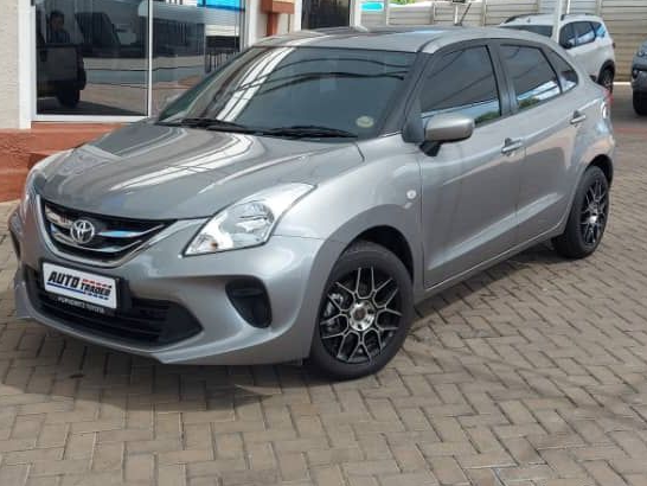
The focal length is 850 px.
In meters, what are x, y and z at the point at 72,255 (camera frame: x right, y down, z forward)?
(-1.11, 0.05, 3.79)

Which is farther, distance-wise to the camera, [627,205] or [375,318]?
[627,205]

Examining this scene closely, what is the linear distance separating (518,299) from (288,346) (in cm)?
220

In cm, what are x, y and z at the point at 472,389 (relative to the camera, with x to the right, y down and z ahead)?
(71, 70, 406)

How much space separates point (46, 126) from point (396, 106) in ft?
16.3

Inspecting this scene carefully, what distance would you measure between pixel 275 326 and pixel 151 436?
69 centimetres

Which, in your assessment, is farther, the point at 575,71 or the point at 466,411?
the point at 575,71

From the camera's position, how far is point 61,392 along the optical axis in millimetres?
3948

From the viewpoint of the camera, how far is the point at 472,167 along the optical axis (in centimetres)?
462

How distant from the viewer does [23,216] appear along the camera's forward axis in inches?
166

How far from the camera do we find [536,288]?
5591mm

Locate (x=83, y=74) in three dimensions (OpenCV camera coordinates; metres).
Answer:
(-2.43, -1.71, 8.65)

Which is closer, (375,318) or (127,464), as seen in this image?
(127,464)

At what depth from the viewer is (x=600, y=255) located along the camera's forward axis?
21.1ft

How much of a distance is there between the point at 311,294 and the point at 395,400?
0.69m

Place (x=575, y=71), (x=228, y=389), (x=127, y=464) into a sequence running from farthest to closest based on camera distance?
1. (x=575, y=71)
2. (x=228, y=389)
3. (x=127, y=464)

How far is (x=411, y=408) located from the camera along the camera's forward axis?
3.85 metres

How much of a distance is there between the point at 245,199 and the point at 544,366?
1.81m

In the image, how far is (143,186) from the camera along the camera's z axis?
3768 mm

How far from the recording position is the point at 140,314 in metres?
3.67

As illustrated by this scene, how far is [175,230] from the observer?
355 cm

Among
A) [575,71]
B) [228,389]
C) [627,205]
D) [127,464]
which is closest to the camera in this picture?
[127,464]

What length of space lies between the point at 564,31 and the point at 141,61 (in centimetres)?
996
